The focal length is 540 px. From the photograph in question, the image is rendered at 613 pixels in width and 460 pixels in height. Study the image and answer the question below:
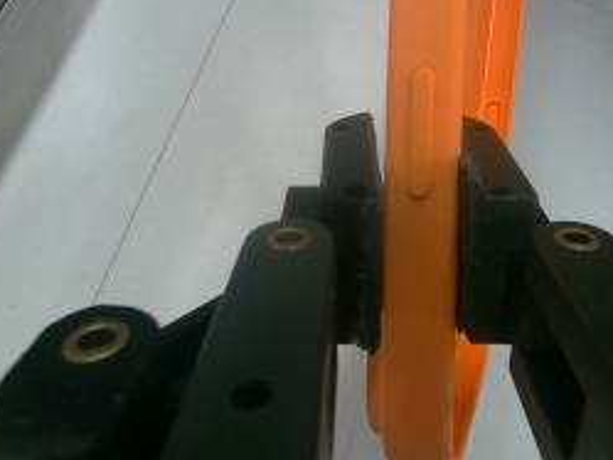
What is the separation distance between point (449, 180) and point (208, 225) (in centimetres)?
13.4

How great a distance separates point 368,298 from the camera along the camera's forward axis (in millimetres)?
72

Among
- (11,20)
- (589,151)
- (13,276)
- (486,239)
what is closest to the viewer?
(486,239)

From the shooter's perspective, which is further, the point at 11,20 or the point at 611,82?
the point at 611,82

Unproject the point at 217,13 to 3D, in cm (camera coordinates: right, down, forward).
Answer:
(-3.5, -8.7, 21.7)

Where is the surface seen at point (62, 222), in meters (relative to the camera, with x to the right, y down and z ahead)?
(-0.080, -0.003, 0.186)

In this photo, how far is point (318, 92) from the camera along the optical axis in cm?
21.4

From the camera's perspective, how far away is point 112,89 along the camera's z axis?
201 millimetres

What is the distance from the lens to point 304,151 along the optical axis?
0.676 ft

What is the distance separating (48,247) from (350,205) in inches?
5.68

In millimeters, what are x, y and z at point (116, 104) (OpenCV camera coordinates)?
(-68, -46, 200)

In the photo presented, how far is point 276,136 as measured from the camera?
8.10 inches

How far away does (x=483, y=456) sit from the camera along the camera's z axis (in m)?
0.183

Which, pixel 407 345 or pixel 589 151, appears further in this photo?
pixel 589 151

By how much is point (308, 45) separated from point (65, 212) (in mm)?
112

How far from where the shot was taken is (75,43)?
20.4cm

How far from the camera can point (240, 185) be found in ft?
0.651

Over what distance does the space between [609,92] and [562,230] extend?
8.59 inches

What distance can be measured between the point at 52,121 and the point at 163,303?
7.5 cm

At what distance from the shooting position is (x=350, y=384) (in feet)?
0.605

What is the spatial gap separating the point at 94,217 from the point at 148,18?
82 mm

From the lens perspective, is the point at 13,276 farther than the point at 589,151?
No

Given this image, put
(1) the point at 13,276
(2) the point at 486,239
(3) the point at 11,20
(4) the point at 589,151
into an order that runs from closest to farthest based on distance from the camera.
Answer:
1. (2) the point at 486,239
2. (1) the point at 13,276
3. (3) the point at 11,20
4. (4) the point at 589,151
